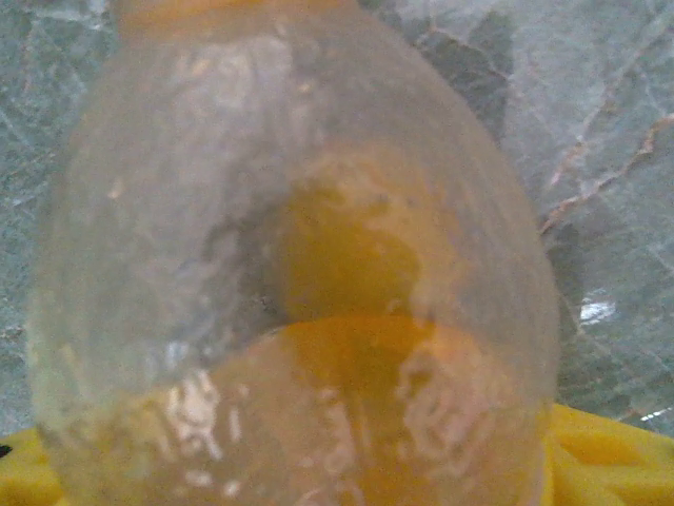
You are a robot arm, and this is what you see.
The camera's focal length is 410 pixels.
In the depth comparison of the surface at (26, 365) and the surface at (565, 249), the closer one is the surface at (565, 249).
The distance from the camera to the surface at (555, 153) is 7.5 centimeters.
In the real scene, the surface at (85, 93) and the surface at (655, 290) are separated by 12.4 centimeters, point to point.
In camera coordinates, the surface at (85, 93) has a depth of 8.8 centimeters.
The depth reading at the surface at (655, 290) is 8.0 centimeters.
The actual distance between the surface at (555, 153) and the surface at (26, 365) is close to 14.6 centimeters.
